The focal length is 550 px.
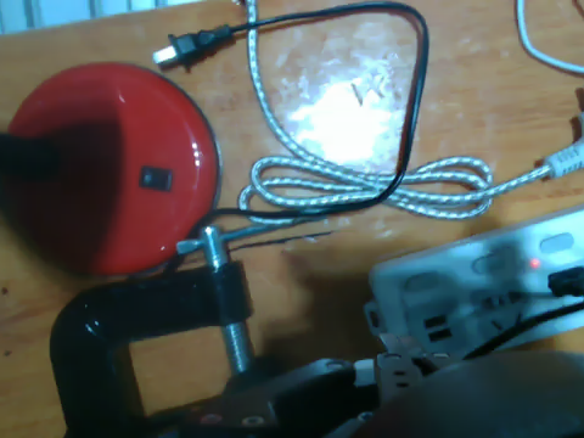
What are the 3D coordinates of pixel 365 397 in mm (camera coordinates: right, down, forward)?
(19, 45, 140)

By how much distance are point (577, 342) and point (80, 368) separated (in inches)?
12.07

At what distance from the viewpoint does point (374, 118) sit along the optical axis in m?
0.35

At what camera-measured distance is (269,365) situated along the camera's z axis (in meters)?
0.34

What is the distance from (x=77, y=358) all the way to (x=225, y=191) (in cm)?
13.8

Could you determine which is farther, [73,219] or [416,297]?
[73,219]

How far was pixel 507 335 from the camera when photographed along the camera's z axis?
31.2cm

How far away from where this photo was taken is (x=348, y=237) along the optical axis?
35.6 centimetres

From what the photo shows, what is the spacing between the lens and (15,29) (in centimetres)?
38.3

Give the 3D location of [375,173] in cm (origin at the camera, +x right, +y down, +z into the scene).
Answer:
(5.2, -2.9, 34.5)

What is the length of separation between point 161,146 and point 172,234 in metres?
0.06

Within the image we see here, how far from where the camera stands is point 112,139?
0.35m

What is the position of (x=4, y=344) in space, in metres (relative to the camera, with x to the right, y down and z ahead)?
(-0.197, 0.086, 0.382)

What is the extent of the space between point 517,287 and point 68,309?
0.27 m

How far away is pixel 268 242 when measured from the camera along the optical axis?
1.188ft

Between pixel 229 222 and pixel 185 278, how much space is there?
46 millimetres

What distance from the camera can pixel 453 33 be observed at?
350 mm

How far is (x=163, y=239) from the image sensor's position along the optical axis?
34.3cm

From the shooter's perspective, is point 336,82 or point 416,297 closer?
point 416,297

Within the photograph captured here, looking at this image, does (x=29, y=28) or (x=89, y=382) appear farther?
(x=29, y=28)

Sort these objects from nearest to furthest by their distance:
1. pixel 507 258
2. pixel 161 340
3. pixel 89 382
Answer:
pixel 507 258
pixel 89 382
pixel 161 340

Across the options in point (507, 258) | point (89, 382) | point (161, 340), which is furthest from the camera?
point (161, 340)

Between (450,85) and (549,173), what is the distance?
0.08 m
